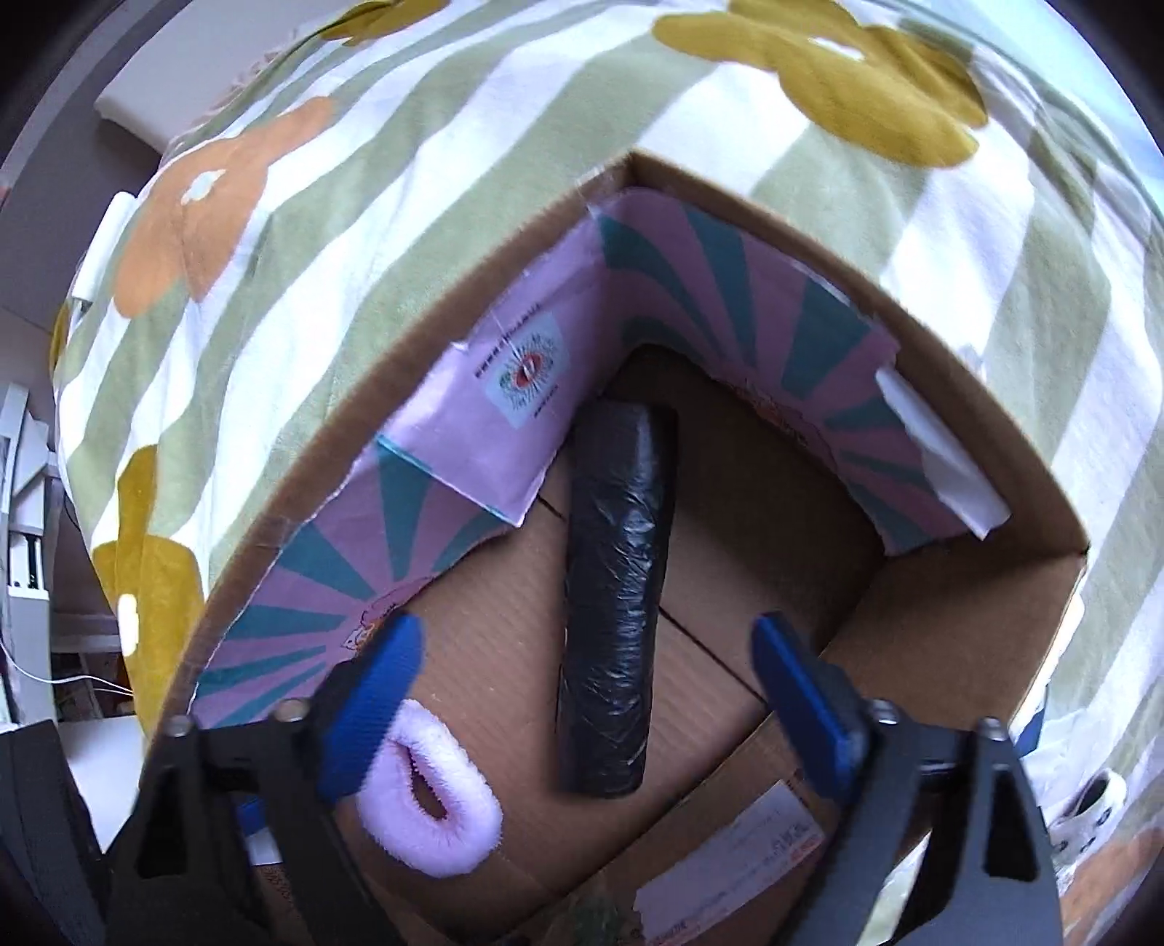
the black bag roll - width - 0.033 m
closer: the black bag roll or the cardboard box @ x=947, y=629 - the cardboard box
